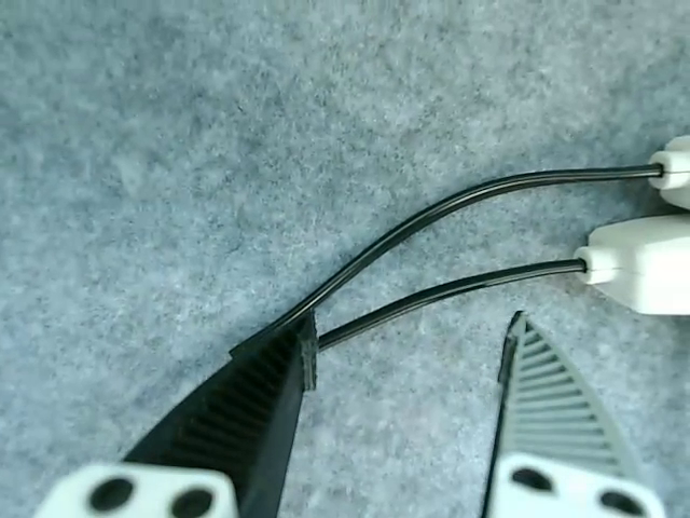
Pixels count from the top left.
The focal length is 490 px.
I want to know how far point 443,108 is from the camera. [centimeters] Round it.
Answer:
I'd say 13 centimeters.
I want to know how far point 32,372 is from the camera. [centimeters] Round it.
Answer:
I'd say 14 centimeters.
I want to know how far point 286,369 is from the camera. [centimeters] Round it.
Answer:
I'd say 11 centimeters.
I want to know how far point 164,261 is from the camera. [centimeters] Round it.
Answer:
I'd say 14 centimeters.
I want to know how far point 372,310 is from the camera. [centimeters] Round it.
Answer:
I'd say 14 centimeters.
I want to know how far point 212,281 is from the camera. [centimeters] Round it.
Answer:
I'd say 14 centimeters.
